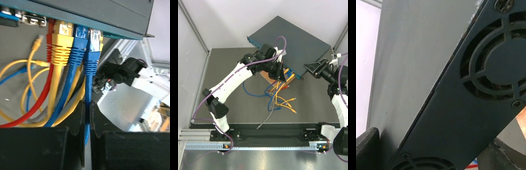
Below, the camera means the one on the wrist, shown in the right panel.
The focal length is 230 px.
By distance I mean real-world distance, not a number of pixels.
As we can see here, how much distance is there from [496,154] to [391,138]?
5.4 cm

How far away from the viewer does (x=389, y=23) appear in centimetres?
26.1

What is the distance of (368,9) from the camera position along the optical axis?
0.930 m

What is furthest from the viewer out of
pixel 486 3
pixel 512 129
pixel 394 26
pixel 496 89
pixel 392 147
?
pixel 512 129

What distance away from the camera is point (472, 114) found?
9.7 cm

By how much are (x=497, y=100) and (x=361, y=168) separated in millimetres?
67

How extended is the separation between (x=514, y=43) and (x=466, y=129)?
4.4cm

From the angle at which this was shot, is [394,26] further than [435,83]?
Yes

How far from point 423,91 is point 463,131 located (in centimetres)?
2.8

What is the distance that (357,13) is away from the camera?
0.911 m

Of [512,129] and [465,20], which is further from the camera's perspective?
[512,129]

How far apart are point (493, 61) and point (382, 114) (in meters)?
0.103

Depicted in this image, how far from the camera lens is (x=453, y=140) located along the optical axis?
10.8 centimetres

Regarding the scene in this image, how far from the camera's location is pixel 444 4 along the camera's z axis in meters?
0.098

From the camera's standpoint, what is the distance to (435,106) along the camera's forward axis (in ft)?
0.297

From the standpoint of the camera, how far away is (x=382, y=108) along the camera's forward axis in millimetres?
165

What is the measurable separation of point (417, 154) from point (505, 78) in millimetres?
56

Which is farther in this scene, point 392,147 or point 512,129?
point 512,129

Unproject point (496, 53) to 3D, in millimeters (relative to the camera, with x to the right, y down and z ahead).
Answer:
(19, -10, 78)

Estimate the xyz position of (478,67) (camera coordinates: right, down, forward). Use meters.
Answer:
(0.013, -0.006, 0.082)

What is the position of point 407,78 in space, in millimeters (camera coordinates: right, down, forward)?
(-18, -3, 123)

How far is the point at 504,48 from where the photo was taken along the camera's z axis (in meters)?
0.078

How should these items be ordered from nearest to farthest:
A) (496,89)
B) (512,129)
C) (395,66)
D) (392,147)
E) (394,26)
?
(496,89), (392,147), (395,66), (394,26), (512,129)
